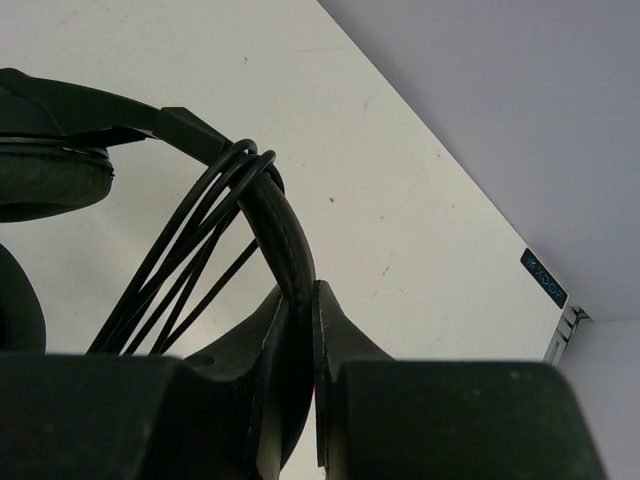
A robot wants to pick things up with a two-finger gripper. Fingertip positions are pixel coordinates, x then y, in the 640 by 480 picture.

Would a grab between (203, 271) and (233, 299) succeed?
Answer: Yes

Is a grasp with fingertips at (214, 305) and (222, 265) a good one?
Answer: No

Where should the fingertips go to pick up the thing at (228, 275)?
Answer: [[208, 275], [230, 293]]

